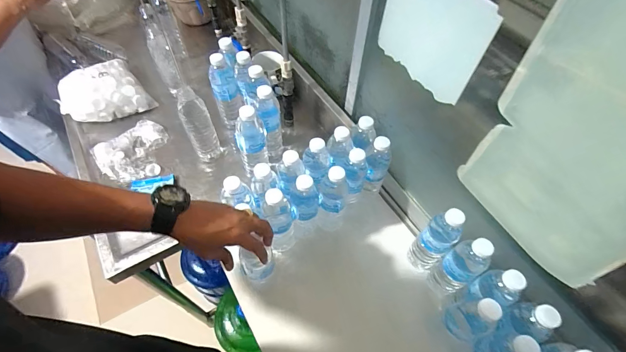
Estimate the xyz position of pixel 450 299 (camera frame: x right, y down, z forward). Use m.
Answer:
(0.284, 0.256, 0.662)

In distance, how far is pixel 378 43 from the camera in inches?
24.09

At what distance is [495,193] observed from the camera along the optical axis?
510 mm

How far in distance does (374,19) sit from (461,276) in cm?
50.4

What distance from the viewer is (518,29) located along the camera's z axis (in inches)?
25.10

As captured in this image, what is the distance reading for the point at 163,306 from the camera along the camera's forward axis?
1.323 meters

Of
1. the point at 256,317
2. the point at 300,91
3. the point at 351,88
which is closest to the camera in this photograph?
the point at 256,317

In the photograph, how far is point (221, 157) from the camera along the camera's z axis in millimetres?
812

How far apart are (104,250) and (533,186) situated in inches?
30.59

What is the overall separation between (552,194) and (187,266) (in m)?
1.071

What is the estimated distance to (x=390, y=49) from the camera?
0.596 meters

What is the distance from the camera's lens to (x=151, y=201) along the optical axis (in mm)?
412

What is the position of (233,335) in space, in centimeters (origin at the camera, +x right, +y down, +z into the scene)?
(-25.8, 51.6, 102.7)

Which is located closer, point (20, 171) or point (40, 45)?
point (20, 171)

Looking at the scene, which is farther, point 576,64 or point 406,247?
point 406,247

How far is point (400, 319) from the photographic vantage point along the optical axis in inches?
25.76

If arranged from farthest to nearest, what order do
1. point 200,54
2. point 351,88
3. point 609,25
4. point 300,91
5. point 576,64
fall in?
1. point 200,54
2. point 300,91
3. point 351,88
4. point 576,64
5. point 609,25

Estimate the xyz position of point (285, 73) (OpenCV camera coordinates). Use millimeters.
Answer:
(-66, -237, 735)

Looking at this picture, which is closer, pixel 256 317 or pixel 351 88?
pixel 256 317

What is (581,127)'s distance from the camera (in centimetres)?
36.7

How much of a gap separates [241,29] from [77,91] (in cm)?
44.8

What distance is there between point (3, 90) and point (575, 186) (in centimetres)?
135.9

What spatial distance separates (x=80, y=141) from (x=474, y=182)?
0.913 metres
